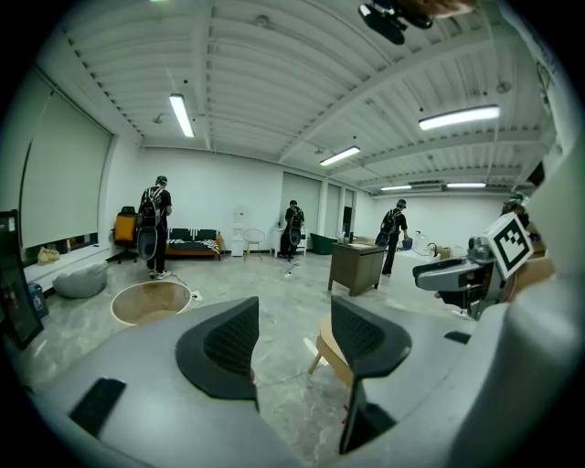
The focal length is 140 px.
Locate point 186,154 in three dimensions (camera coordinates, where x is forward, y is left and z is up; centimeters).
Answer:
(271.1, 280.9, 196.7)

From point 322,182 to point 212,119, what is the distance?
148.95 inches

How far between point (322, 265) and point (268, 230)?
5.889ft

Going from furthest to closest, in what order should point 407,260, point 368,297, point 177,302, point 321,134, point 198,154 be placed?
1. point 198,154
2. point 321,134
3. point 407,260
4. point 368,297
5. point 177,302

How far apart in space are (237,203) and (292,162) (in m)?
2.037

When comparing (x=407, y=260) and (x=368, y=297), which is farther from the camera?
(x=407, y=260)

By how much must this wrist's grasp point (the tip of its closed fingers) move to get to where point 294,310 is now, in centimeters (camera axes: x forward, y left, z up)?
(139.1, 1.7, -88.4)

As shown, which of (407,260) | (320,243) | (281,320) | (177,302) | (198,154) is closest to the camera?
(177,302)

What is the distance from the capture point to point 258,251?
389.0cm

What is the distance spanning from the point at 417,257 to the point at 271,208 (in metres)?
3.698

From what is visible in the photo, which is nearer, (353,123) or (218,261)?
(353,123)

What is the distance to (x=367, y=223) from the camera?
5754 mm

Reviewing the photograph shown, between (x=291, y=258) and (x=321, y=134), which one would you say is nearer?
(x=321, y=134)

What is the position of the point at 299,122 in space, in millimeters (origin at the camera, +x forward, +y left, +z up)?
(2170, -71, 2042)

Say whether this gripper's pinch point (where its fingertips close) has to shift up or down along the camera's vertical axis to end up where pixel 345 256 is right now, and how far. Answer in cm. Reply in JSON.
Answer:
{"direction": "down", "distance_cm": 28.8}

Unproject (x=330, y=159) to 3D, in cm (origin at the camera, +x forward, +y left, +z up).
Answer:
(296.5, -81.8, 168.9)

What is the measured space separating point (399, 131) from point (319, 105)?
5.163ft

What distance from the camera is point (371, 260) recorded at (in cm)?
181.6

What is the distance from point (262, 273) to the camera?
2.491 m

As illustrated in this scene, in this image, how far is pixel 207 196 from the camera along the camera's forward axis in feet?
10.220

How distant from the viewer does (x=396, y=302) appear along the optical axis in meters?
1.628

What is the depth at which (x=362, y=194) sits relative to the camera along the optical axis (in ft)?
18.128

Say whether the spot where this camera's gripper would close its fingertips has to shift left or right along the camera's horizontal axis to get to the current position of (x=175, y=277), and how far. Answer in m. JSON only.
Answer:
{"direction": "left", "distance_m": 1.947}

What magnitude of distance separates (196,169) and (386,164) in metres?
5.178

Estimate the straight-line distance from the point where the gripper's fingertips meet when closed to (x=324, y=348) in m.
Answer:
0.765

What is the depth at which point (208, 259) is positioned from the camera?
2.847 meters

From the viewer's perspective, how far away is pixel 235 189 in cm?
341.4
